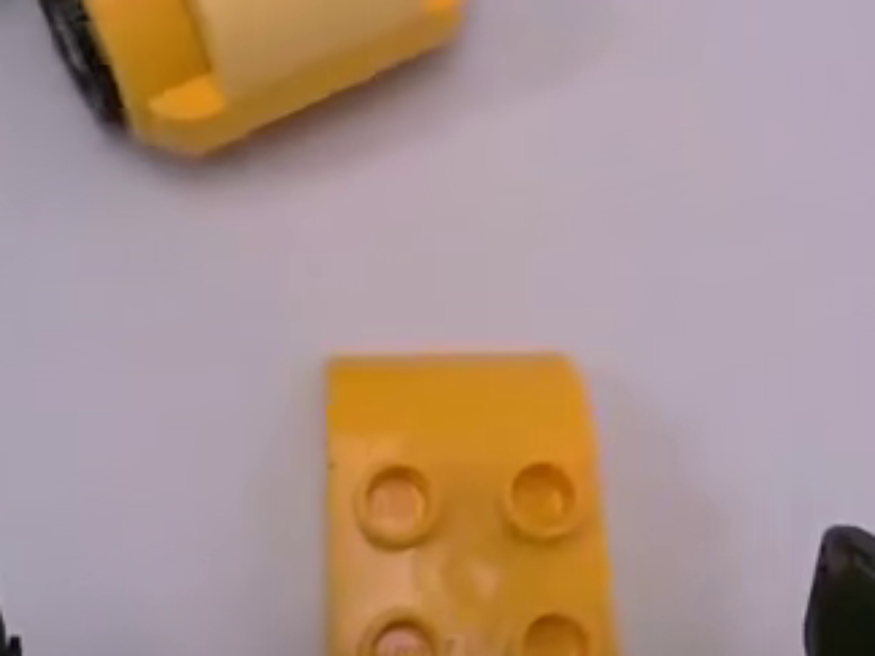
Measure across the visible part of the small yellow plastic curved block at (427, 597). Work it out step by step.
Physical span ≈ 3.0 cm
Endpoints: (328, 597), (611, 597)
Apparent span = 611 − 328 = 283 px
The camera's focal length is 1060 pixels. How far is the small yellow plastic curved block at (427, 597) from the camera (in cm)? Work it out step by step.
Depth = focal length × physical span / apparent span = 1060 × 3.0 / 283 = 11.2 cm
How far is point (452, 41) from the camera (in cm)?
17.6
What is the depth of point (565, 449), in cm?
12.0
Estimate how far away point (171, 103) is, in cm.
14.3
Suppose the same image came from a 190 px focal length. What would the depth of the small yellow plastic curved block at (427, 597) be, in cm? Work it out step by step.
Depth = focal length × physical span / apparent span = 190 × 3.0 / 283 = 2.0 cm
